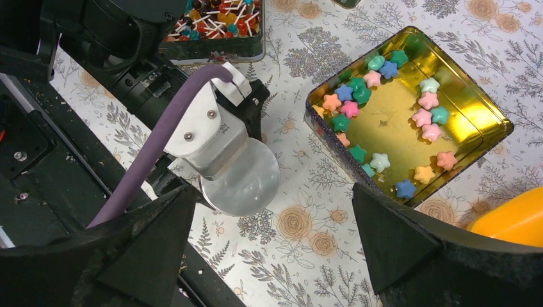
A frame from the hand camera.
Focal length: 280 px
[request] How far is the candies at <349, 109> from the end effector fingertips? I need it in inches. Answer in a sentence.
[reply] The gap is 9.4 inches.
[request] How far is the open gold tin at <499, 128> from the end effector fingertips? I need it in inches. Answer in a sentence.
[reply] The gap is 12.0 inches.
[request] How far is the round silver tin at <246, 182> from the end effector fingertips? I need it in inches. Answer in a sentence.
[reply] The gap is 5.3 inches.
